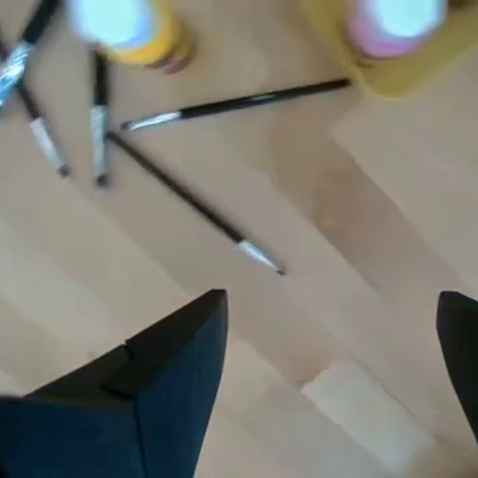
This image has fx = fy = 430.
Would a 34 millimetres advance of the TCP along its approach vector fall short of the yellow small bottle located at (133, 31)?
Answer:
Yes
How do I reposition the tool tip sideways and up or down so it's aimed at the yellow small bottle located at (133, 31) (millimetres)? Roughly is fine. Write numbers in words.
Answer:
Left seventy-one millimetres; up seventy-one millimetres
